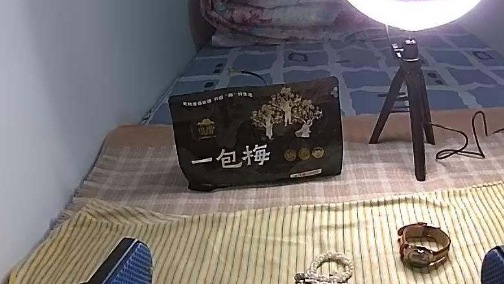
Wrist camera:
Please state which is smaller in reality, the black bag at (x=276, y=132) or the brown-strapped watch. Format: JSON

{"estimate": "brown-strapped watch"}

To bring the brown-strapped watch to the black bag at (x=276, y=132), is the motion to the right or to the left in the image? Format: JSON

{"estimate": "left"}

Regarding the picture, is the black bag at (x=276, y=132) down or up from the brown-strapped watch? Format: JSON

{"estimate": "up"}

